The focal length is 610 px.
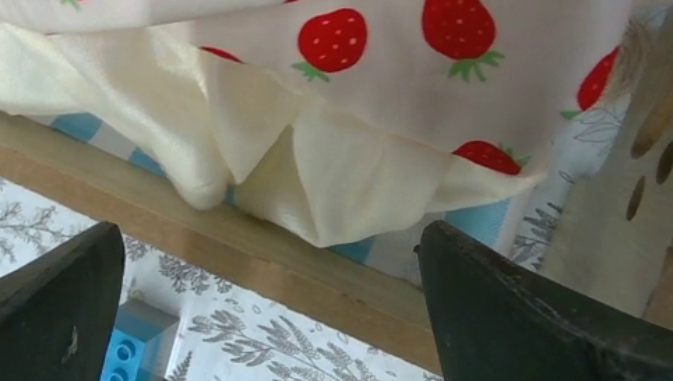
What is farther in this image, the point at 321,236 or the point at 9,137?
the point at 9,137

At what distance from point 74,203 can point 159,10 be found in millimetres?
99

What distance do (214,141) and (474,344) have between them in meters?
0.101

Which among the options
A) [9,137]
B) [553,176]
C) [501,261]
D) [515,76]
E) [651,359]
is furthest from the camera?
[553,176]

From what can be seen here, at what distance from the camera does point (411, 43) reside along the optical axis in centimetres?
13.6

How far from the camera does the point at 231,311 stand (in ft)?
1.065

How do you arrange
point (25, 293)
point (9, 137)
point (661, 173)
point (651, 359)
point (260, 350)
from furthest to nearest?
point (260, 350) → point (9, 137) → point (661, 173) → point (25, 293) → point (651, 359)

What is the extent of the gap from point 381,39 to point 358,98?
0.016 m

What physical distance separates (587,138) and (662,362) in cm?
22.7

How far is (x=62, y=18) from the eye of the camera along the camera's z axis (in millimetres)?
136

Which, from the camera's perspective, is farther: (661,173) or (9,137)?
(9,137)

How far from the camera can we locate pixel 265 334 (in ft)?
1.054

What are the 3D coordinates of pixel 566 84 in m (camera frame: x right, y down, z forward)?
(0.050, -0.024, 0.139)

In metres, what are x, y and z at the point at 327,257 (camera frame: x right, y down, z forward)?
(-0.004, 0.021, 0.197)

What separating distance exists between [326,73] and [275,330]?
0.207m

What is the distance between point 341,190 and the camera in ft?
0.572

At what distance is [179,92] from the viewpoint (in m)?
0.179

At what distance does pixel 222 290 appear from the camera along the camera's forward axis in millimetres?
325

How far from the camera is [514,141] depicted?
0.493 feet

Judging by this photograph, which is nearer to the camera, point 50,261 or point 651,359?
point 651,359

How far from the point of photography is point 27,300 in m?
0.090

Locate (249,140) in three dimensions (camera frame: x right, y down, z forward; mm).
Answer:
(-26, -15, 177)
